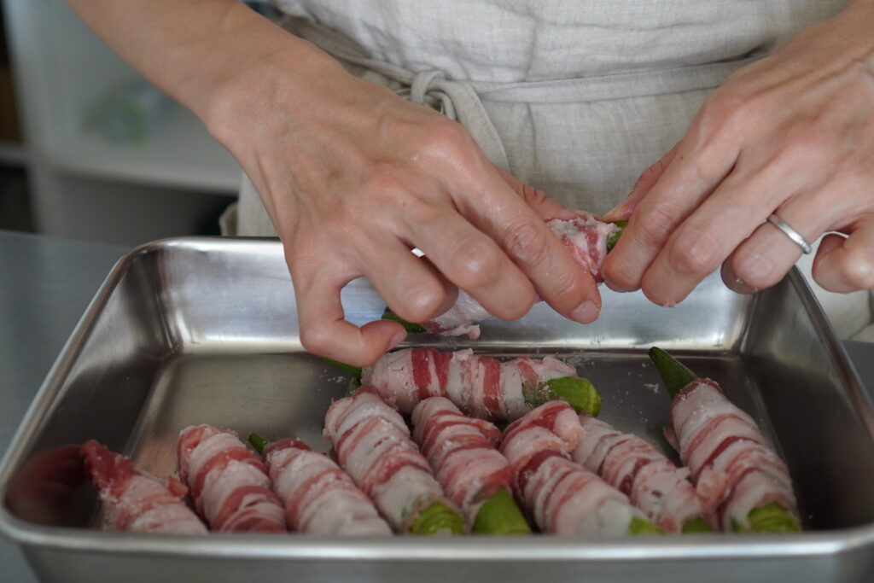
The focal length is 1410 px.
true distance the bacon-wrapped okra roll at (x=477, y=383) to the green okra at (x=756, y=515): 4.9 inches
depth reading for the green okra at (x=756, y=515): 18.3 inches
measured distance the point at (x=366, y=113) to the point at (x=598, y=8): 5.2 inches
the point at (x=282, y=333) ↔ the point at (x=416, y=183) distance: 5.0 inches
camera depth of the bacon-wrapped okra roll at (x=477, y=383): 21.3 inches
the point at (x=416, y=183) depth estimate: 19.4 inches
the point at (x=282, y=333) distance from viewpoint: 23.3 inches
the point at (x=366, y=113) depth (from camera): 20.3 inches
